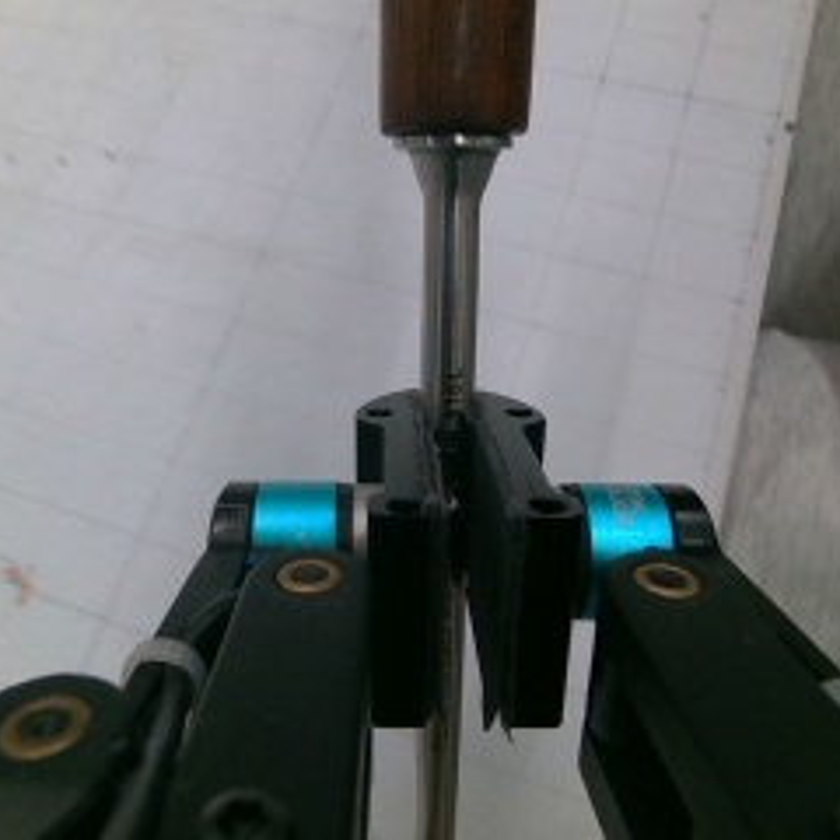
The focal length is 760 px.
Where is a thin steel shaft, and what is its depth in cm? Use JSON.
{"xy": [449, 155], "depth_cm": 8.9}
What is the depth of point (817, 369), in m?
0.251
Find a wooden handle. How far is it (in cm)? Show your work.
Pixel: (456, 43)
Edge pixels: (383, 68), (530, 68)
Size in the image = 530 - 383 = 147 px
Real size ~ 1.7 cm
Distance = focal length * real size / size in the image = 760 * 1.7 / 147 = 8.8 cm
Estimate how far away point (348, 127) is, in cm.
21.2
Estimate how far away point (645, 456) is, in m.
0.172
